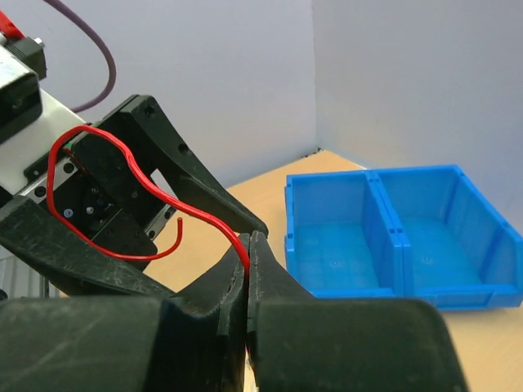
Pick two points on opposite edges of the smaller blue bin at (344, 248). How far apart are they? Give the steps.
Physical size ≈ 14.9 cm
Edge pixels: (285, 237), (394, 233)
Size in pixels = √((394 − 285)² + (237 − 233)²) = 109 px
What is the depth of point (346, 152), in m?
0.85
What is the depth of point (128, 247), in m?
0.22
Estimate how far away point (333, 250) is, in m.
0.57
